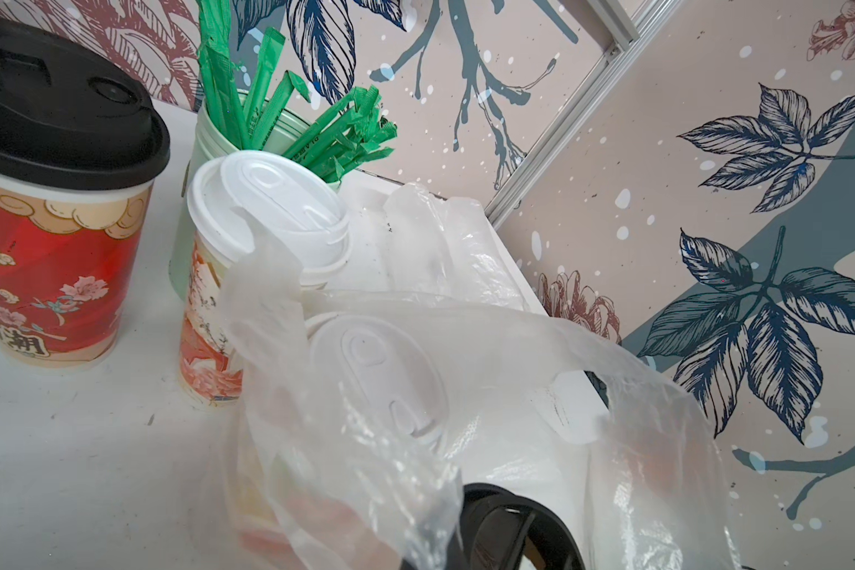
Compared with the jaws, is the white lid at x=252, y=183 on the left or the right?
left
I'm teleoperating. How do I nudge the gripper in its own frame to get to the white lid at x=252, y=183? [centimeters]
9.3 left, 6.1 up, 14.4 forward
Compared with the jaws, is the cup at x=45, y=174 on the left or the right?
left
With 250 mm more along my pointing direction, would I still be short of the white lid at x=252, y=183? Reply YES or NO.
NO
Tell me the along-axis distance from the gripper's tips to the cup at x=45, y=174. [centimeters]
9.8
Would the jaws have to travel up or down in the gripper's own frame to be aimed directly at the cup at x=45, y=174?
up
